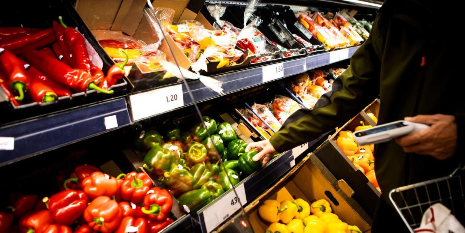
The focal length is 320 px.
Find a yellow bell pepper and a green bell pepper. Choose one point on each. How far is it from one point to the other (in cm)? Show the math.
Yellow bell pepper: at (270, 211), depth ≈ 86.1 cm
Green bell pepper: at (194, 199), depth ≈ 69.5 cm
Offset in the image plane ≈ 20.3 cm
Depth offset = 86.1 - 69.5 = 16.6 cm
Total distance = sqrt(offset in the image plane^2 + depth offset^2) = sqrt(20.3^2 + 16.6^2) = 26.2 cm
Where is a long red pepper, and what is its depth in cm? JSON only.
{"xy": [63, 72], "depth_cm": 55.3}
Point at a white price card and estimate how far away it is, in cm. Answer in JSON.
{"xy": [156, 101], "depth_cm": 58.9}
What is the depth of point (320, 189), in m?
0.982
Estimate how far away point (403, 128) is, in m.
0.460
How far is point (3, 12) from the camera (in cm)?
61.9
